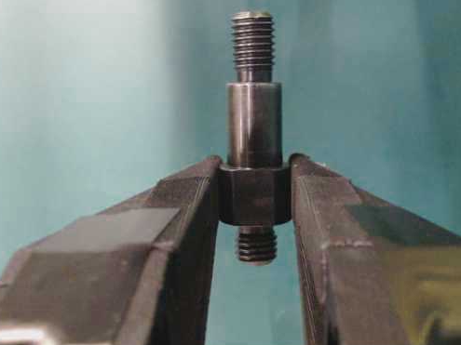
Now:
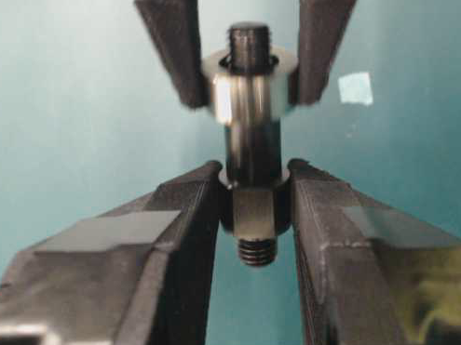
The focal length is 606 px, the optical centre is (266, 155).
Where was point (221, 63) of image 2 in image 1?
moved
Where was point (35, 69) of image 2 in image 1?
out of view
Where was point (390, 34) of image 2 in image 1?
out of view
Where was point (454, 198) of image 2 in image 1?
[362, 47]
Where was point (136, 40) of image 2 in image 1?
out of view
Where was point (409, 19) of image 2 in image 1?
out of view
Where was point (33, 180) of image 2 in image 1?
out of view
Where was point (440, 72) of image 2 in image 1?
out of view
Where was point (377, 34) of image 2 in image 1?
out of view
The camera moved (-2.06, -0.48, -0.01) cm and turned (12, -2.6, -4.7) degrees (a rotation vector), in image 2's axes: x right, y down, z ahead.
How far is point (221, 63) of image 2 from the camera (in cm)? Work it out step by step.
In image 1: it moved, so can't triangulate
Depth ≈ 14.0 cm
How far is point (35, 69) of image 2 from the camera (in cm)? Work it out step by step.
In image 1: out of view, so can't triangulate
Depth ≈ 24.2 cm
